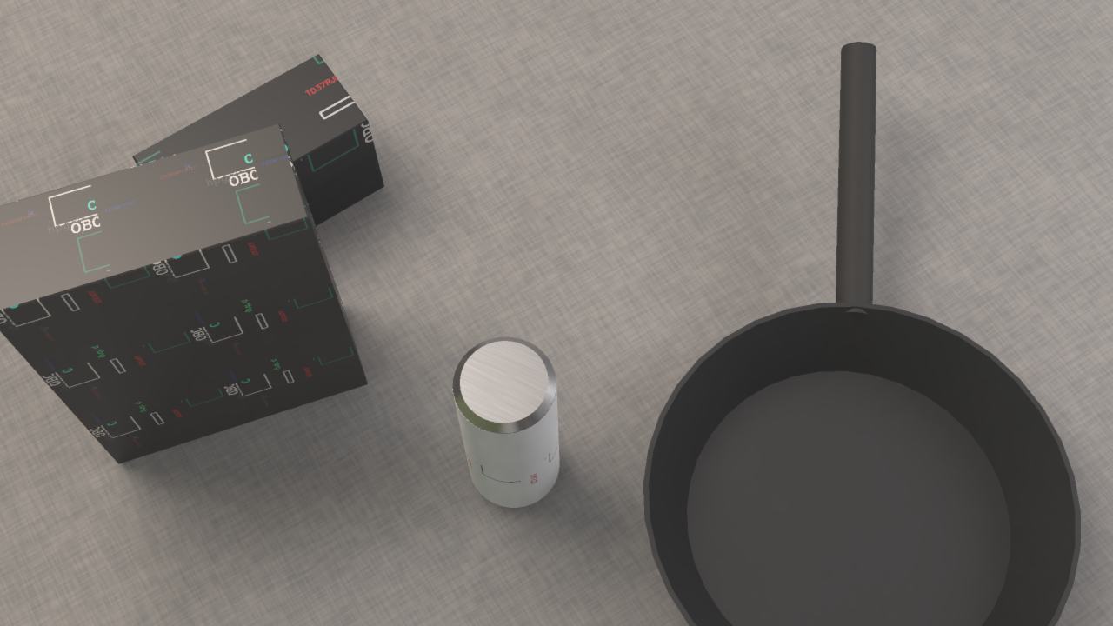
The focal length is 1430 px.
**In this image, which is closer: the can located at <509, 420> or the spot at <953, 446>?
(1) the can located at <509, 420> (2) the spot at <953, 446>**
1

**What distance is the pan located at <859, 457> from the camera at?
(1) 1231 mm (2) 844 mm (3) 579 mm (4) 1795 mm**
2

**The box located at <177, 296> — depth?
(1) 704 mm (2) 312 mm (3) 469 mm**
1

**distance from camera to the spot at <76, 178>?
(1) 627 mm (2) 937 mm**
2

